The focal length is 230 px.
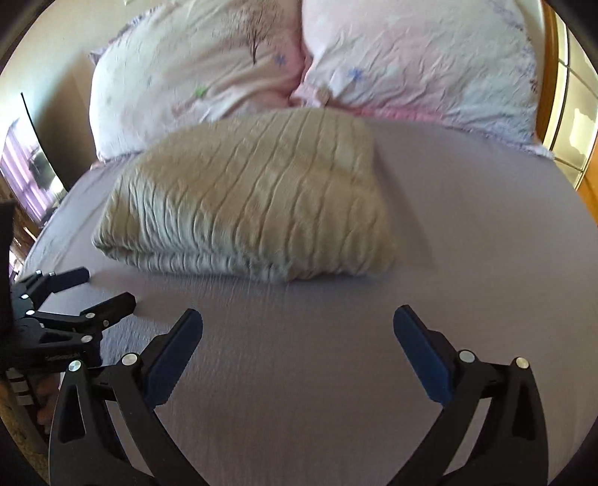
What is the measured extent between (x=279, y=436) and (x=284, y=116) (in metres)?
0.267

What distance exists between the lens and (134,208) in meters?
0.148

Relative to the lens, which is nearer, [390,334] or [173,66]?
[390,334]

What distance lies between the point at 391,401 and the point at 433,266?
98 millimetres

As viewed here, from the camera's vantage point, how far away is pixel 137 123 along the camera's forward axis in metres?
0.311

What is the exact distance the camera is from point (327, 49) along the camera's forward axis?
22.4 cm

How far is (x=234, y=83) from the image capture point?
0.276m

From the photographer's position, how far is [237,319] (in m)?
0.147

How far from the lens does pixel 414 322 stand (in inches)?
3.37

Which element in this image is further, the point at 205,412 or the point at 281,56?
the point at 281,56

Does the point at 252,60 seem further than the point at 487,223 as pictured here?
Yes

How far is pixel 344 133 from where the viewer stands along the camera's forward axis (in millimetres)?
183

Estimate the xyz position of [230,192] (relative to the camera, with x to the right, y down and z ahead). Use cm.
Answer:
(-4.5, -3.4, 14.6)

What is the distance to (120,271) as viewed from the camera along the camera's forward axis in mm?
190

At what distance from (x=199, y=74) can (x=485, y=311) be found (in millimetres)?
448

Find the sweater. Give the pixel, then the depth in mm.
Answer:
(254, 194), 143 mm

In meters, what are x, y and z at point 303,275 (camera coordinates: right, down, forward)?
(0.003, 0.020, 0.150)

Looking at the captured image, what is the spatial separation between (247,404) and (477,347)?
0.495 feet
